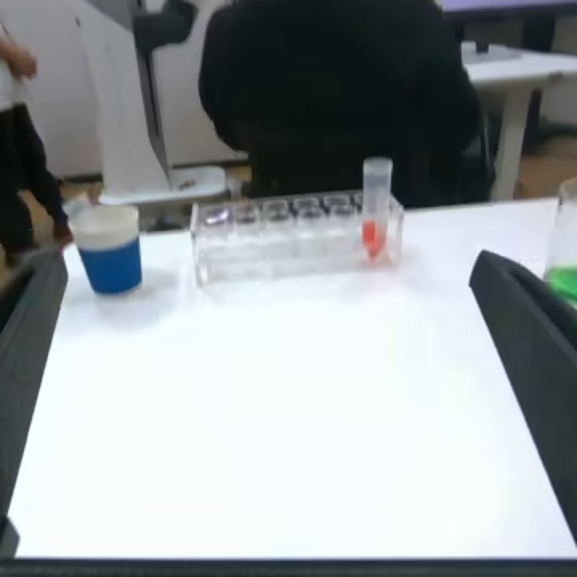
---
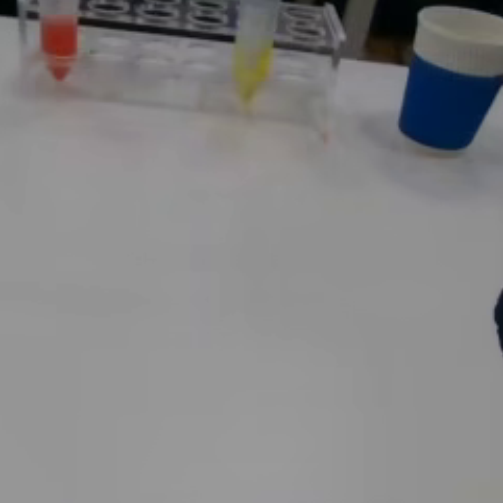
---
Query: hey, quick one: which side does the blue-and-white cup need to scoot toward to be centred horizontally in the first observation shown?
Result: right
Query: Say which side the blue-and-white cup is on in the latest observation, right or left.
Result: right
